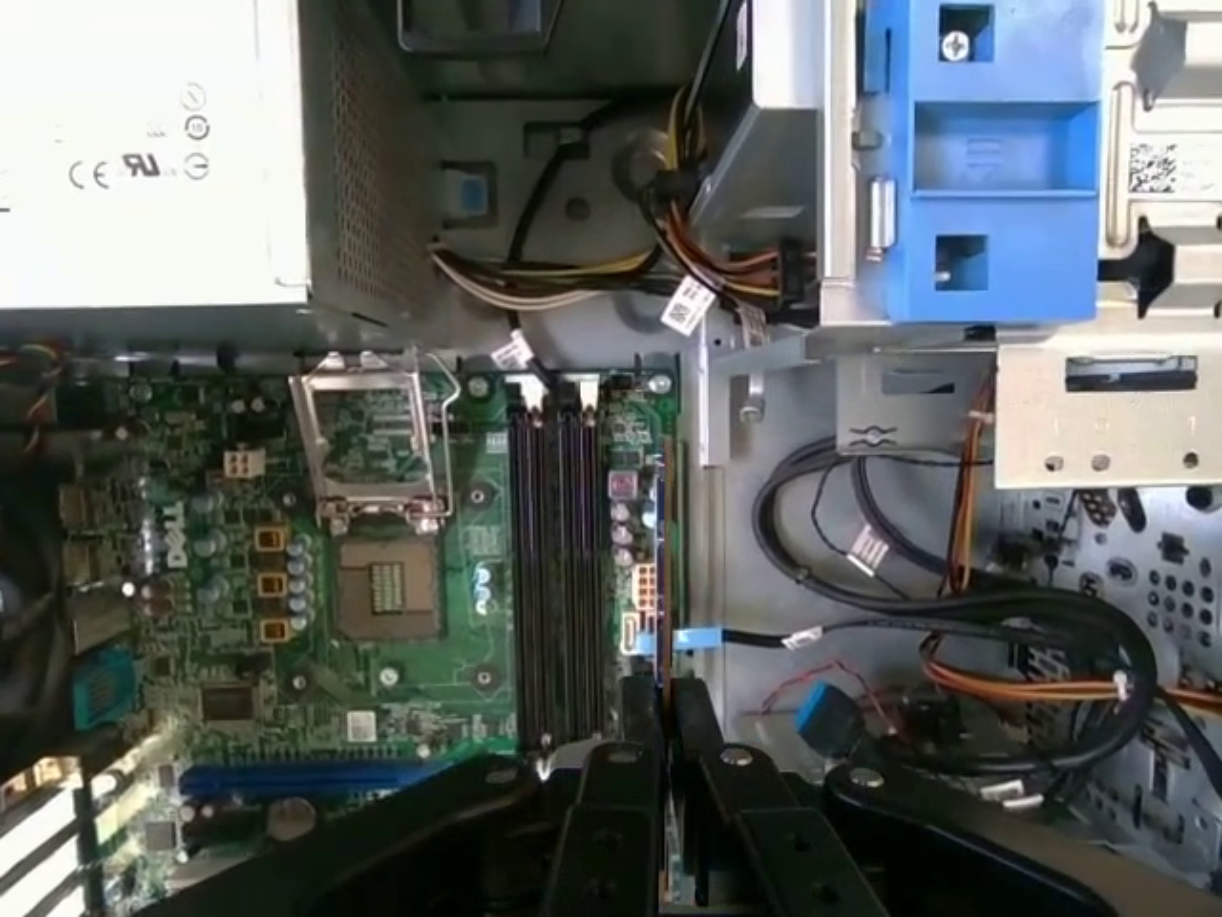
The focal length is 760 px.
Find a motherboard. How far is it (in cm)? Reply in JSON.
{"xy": [319, 660], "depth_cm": 30.4}
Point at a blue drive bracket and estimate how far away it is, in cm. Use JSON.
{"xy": [982, 100], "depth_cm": 14.3}
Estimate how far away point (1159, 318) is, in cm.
15.8
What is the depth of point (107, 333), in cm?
20.8
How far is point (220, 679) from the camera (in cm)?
30.4
